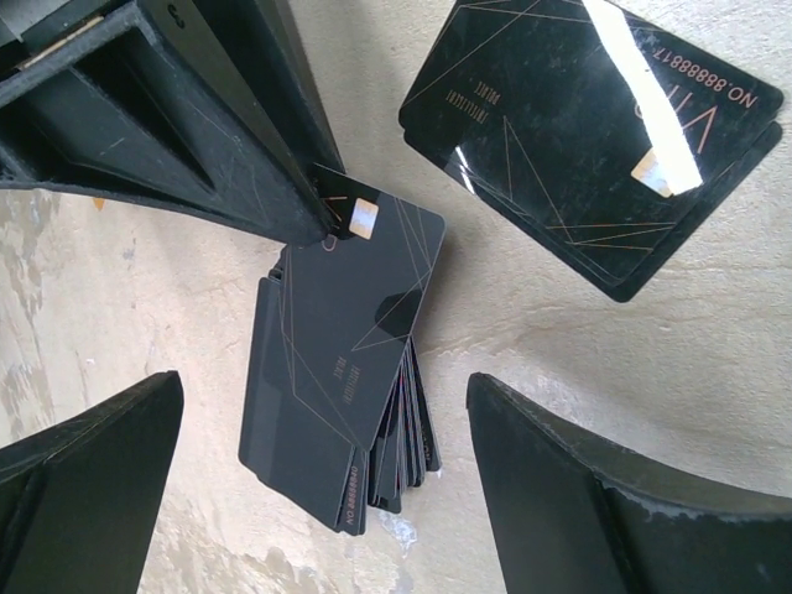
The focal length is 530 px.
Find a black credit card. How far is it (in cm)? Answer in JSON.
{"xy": [577, 114], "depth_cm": 14.1}
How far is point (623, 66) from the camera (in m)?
0.13
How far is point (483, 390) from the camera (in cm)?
13.5
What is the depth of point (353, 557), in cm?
22.6
